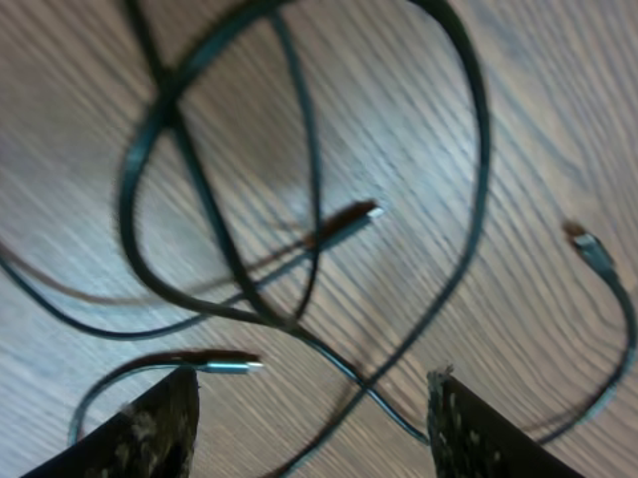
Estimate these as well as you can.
Camera distance of point x=41, y=219?
A. 0.198 m B. 0.097 m C. 0.068 m D. 0.139 m
A
Camera distance of point x=19, y=96?
A. 1.156 m B. 0.331 m C. 0.177 m D. 0.619 m
C
Camera distance of point x=453, y=331?
A. 0.549 m B. 0.832 m C. 0.363 m D. 0.239 m
D
Camera distance of point x=241, y=230?
A. 0.121 m B. 0.071 m C. 0.207 m
C
Camera distance of point x=68, y=364?
A. 0.152 m B. 0.231 m C. 0.100 m D. 0.066 m
B
Camera distance of point x=577, y=267?
A. 0.228 m B. 0.120 m
A
From the camera's point of view, is point x=447, y=61 more than 0.1 m away?
A. No B. Yes
B
